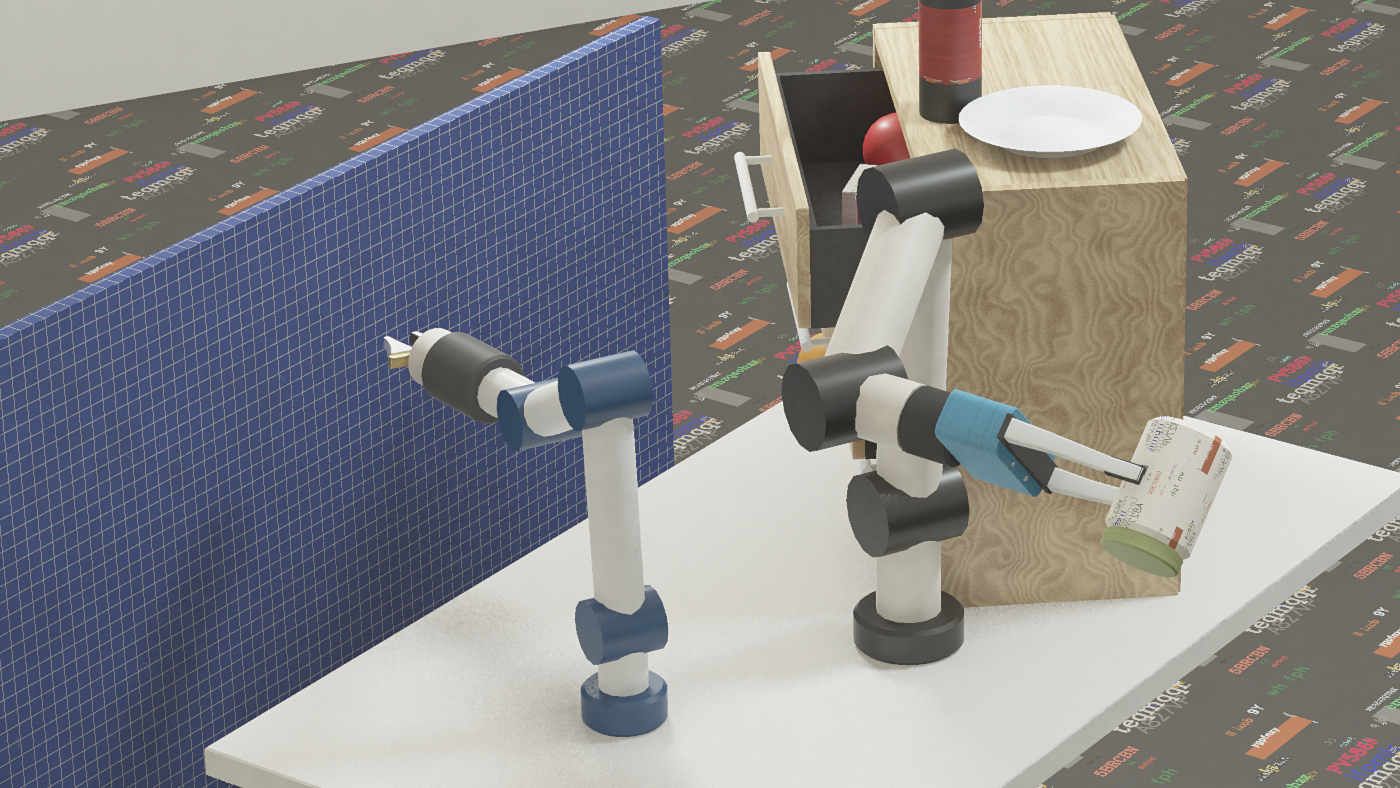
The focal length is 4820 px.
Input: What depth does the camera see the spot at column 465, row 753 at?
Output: 4.36 m
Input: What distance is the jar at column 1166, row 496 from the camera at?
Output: 4.02 m
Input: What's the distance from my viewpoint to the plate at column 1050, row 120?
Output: 4.57 m
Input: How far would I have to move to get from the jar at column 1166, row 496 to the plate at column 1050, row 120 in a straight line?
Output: 0.65 m
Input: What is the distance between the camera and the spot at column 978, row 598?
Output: 4.59 m
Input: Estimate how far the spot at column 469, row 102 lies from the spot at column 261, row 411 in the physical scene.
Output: 0.42 m
